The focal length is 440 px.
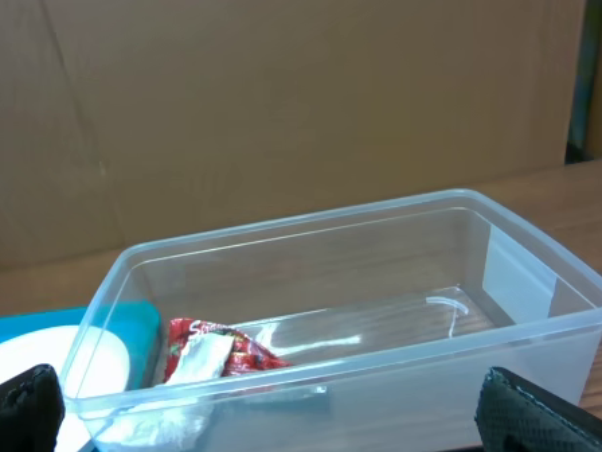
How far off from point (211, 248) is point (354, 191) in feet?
1.033

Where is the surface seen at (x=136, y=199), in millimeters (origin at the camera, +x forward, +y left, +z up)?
(595, 231, 37)

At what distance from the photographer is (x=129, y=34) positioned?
0.513m

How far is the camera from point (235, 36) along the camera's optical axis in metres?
0.538

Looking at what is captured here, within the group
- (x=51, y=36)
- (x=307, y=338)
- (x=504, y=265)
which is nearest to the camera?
(x=504, y=265)

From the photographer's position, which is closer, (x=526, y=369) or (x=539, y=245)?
(x=526, y=369)

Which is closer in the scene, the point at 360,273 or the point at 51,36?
the point at 360,273

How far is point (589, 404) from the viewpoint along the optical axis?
301mm

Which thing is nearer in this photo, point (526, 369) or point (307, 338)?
point (526, 369)

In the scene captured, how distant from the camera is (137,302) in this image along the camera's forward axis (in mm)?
361

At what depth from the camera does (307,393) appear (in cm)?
23.8

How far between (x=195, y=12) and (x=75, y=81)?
17.1 centimetres

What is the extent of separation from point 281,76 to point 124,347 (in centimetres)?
38.8

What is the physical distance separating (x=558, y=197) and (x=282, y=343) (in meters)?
0.429

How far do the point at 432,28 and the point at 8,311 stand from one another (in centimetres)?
64.1

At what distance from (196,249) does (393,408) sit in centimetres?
21.4

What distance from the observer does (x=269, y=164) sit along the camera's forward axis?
61.1 centimetres

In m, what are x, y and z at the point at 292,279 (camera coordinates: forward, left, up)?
(0.411, 0.009, -0.050)

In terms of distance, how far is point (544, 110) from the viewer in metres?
0.656

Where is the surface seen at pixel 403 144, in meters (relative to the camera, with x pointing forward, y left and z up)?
(0.636, -0.145, 0.116)

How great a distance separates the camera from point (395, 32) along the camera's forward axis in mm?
573

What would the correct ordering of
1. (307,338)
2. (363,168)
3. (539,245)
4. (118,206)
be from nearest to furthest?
(539,245)
(307,338)
(118,206)
(363,168)

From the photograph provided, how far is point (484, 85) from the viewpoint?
62.4cm
